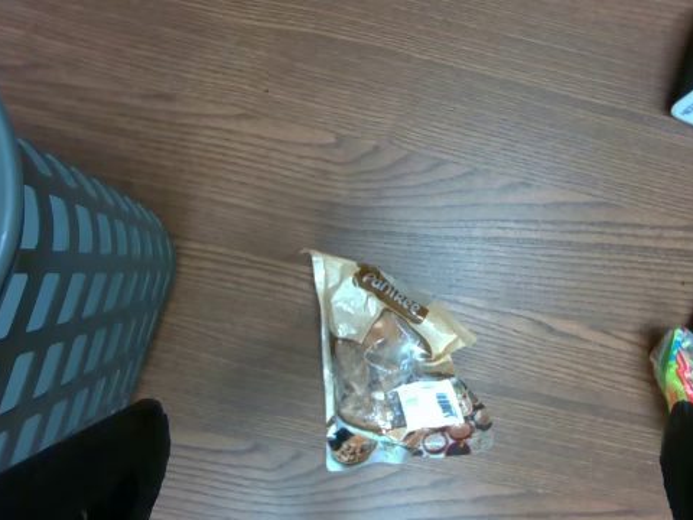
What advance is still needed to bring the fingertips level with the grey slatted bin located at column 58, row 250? Something like 119 millimetres.
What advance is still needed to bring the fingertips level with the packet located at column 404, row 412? Something like 226 millimetres.
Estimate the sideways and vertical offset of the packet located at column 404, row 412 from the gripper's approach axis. The gripper should go 4 millimetres left and 213 millimetres down.
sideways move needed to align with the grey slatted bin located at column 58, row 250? Just about 158 millimetres left.
